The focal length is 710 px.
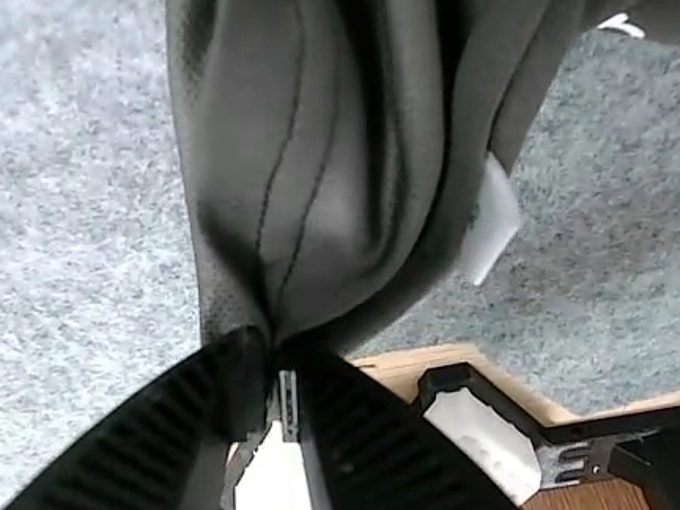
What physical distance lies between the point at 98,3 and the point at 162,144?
0.111 ft

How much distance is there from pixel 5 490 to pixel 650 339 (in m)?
0.227

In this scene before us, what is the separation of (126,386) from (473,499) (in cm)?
15.1

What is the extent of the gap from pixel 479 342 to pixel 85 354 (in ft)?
0.388

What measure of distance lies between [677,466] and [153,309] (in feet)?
0.656

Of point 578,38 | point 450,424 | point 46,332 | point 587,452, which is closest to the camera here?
point 578,38

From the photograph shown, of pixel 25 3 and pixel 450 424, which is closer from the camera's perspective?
pixel 25 3

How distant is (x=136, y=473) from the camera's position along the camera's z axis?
0.306 feet

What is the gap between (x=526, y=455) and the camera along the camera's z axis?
25.7cm

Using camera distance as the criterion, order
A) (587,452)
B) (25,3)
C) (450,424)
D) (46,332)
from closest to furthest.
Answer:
(25,3)
(46,332)
(450,424)
(587,452)

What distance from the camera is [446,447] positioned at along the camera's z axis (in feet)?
0.326

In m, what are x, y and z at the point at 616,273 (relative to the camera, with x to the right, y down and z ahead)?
(0.078, 0.005, 0.210)

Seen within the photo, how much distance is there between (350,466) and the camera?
0.096 metres

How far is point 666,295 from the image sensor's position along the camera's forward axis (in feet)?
0.722

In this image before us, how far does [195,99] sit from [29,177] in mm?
53

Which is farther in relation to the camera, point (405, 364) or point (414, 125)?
point (405, 364)

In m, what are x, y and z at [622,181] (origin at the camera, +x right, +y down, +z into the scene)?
(0.071, -0.019, 0.185)

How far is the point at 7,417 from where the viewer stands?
0.223 metres

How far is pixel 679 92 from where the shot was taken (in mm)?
168

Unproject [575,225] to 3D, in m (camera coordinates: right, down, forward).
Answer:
(0.062, -0.008, 0.194)

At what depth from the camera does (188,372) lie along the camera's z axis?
116mm

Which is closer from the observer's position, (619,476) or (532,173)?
(532,173)

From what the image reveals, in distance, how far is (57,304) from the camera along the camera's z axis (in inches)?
7.43
